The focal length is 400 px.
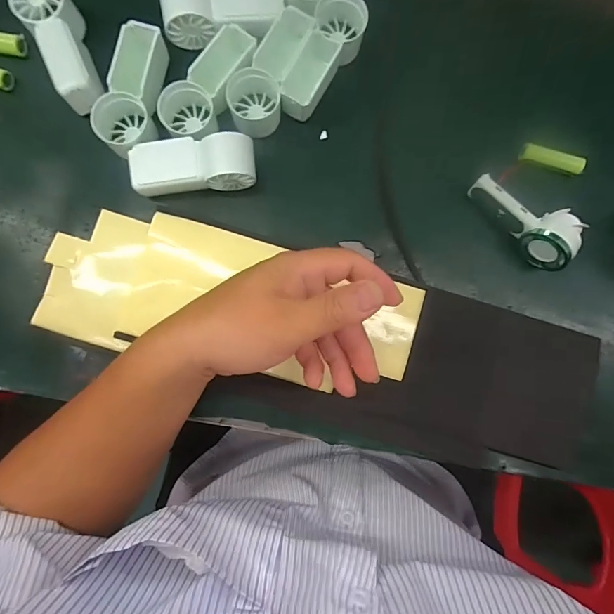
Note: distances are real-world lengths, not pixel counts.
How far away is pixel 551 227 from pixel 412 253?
103mm

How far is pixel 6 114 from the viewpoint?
0.327 m

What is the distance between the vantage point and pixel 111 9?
0.334m

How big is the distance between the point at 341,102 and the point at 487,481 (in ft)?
3.115

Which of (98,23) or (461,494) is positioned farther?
(461,494)

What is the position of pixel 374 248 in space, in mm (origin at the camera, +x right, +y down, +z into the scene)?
(56, -48, 332)

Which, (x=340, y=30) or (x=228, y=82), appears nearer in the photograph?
(x=228, y=82)

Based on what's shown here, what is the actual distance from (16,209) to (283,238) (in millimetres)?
213

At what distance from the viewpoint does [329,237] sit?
13.06 inches

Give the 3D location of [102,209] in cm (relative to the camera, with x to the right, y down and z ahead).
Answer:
(-16.3, -7.7, 32.0)

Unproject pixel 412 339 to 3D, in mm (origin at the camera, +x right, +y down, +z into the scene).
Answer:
(84, 26, 319)

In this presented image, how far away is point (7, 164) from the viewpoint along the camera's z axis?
322 millimetres

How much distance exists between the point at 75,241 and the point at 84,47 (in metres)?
0.154

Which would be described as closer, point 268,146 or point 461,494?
point 268,146

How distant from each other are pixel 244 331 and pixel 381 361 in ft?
0.450

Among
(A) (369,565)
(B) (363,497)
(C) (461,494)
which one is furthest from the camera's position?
(C) (461,494)

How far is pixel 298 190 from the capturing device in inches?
13.22

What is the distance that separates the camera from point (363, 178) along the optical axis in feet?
1.101

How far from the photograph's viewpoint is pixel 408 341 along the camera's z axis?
318 mm

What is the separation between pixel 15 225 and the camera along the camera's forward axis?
1.044 ft

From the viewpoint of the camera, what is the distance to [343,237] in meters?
0.333

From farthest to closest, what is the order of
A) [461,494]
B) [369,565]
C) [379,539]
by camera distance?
[461,494]
[379,539]
[369,565]

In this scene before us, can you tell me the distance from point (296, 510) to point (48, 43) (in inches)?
15.22
